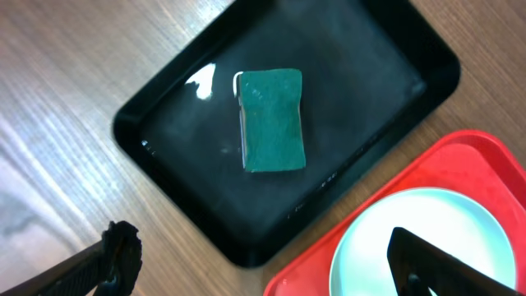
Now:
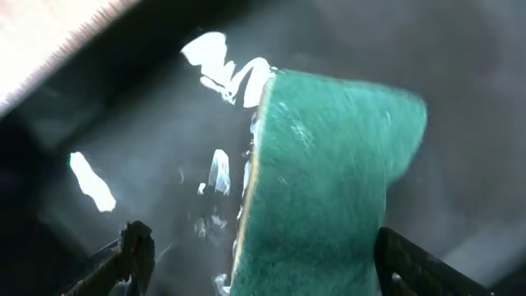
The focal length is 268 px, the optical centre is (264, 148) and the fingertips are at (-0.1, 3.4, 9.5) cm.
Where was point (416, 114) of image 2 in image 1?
[298, 76]
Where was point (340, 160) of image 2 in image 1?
[272, 95]
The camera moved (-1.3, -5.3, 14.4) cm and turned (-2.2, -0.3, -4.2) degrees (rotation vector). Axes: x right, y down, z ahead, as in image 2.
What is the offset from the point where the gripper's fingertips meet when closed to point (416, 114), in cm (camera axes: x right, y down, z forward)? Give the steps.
Match in image 1: (298, 76)
Lens distortion: small
With the camera's turn undone = (298, 76) rotated by (2.2, 0.3, 4.2) degrees = (305, 68)
Disparity in x = 305 - 416 = -111 px
Pixels from centre = 305 - 264 = 41 px
Depth = (focal length * move right - pixels from centre * move ahead) / disparity = (268 * (-1.3) - 41 * 14.4) / (-111) = (-348.4 - 590.4) / (-111) = -938.8 / (-111) = 8.5 cm
Right of the camera = (x - centre x) * depth / focal length = (416 - 264) * 8.5 / 268 = 4.8 cm
Down from the camera = (y - centre y) * depth / focal length = (114 - 148) * 8.5 / 268 = -1.1 cm
From the fingertips = (right, down, depth) - fingertips = (4.8, -1.1, 8.5) - (-0.1, 3.4, 9.5) = (4.9, -4.5, -1.0) cm
If I closed now, would that point be between the fingertips? no
